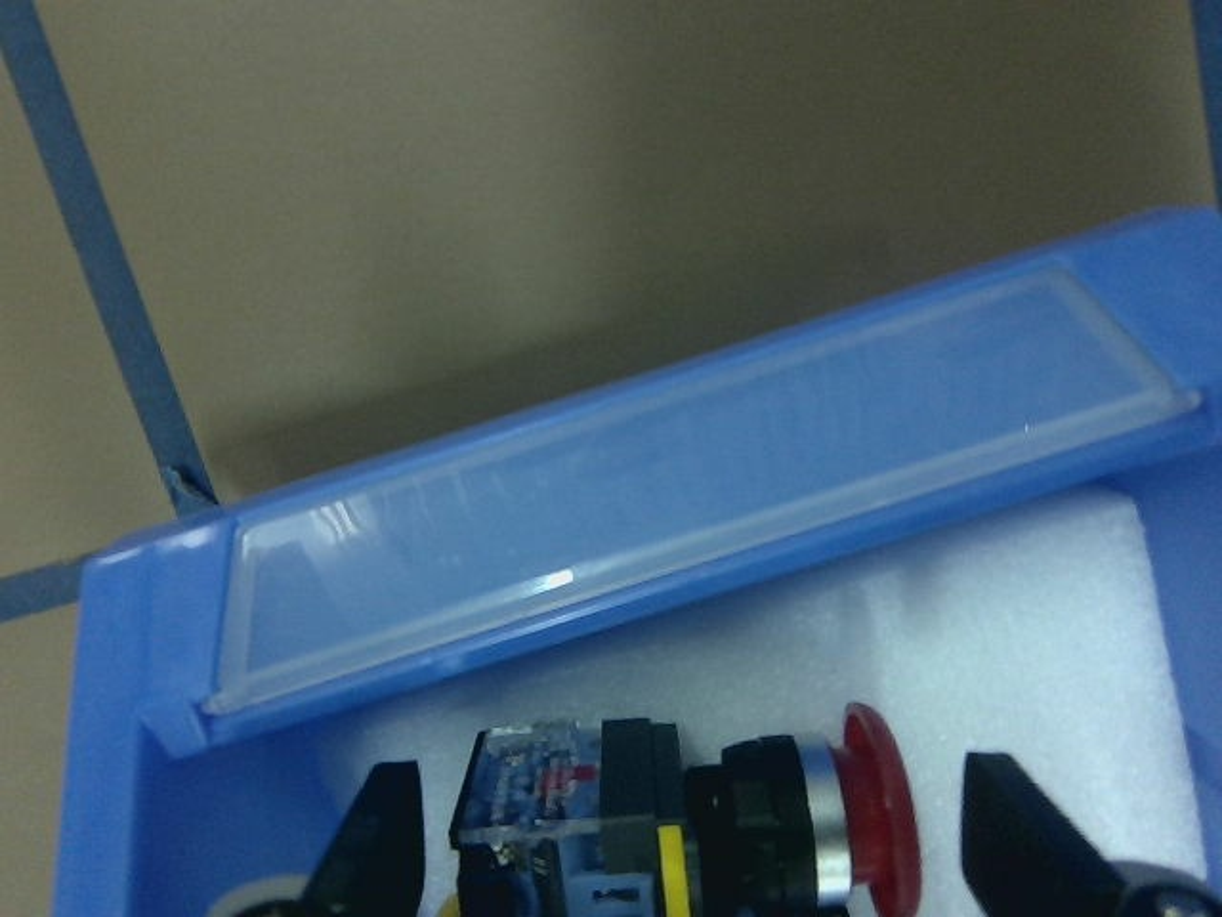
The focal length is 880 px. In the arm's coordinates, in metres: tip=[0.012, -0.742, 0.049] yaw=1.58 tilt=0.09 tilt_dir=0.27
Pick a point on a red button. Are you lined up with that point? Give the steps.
Red button: at (867, 833)
Where the gripper would land: (684, 779)
Offset right in the image ≈ 0.029 m
Offset up in the image ≈ -0.002 m
Image right, in the arm's axes = (cos(yaw), sin(yaw)) = (cos(1.58), sin(1.58)) = (-0.009, 1.000)
Image up, in the arm's axes = (-sin(yaw), cos(yaw)) = (-1.000, -0.009)
Move = offset right × image right + offset up × image up = 0.029 × (-0.009, 1.000) + (-0.002) × (-1.000, -0.009) = (0.002, 0.029) m
New position = tip + move = (0.012, -0.742) + (0.002, 0.029) = (0.014, -0.713) m
Length of the move = √(0.002² + 0.029²) = 0.029 m
Lined up (within 0.02 m)? 0.029 ≥ 0.02, so no
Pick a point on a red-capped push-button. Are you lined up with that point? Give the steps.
Red-capped push-button: at (764, 841)
Where the gripper would land: (684, 779)
Offset right in the image ≈ 0.012 m
Offset up in the image ≈ -0.003 m
Image right, in the arm's axes = (cos(yaw), sin(yaw)) = (cos(1.58), sin(1.58)) = (-0.009, 1.000)
Image up, in the arm's axes = (-sin(yaw), cos(yaw)) = (-1.000, -0.009)
Move = offset right × image right + offset up × image up = 0.012 × (-0.009, 1.000) + (-0.003) × (-1.000, -0.009) = (0.003, 0.012) m
New position = tip + move = (0.012, -0.742) + (0.003, 0.012) = (0.015, -0.730) m
Length of the move = √(0.003² + 0.012²) = 0.012 m
Lined up (within 0.02 m)? 0.012 < 0.02, so yes
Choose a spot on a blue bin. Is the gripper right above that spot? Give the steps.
Blue bin: at (113, 763)
Where the gripper would land: (684, 779)
Offset right in the image ≈ -0.088 m
Offset up in the image ≈ 0.019 m
Image right, in the arm's axes = (cos(yaw), sin(yaw)) = (cos(1.58), sin(1.58)) = (-0.009, 1.000)
Image up, in the arm's axes = (-sin(yaw), cos(yaw)) = (-1.000, -0.009)
Move = offset right × image right + offset up × image up = -0.088 × (-0.009, 1.000) + 0.019 × (-1.000, -0.009) = (-0.018, -0.088) m
New position = tip + move = (0.012, -0.742) + (-0.018, -0.088) = (-0.006, -0.830) m
Length of the move = √((-0.018)² + (-0.088)²) = 0.090 m
Lined up (within 0.02 m)? 0.090 ≥ 0.02, so no
